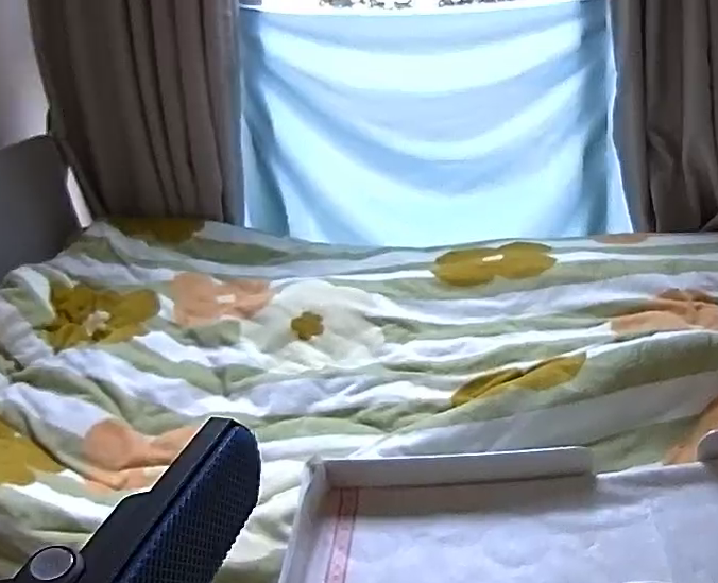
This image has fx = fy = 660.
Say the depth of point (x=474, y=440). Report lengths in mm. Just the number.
885
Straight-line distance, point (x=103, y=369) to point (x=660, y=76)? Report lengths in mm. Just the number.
1417
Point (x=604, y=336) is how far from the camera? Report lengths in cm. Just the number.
110.8
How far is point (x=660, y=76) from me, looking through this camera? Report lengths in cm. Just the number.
143.7
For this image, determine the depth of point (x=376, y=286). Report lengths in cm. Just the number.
137.2
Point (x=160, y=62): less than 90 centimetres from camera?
No
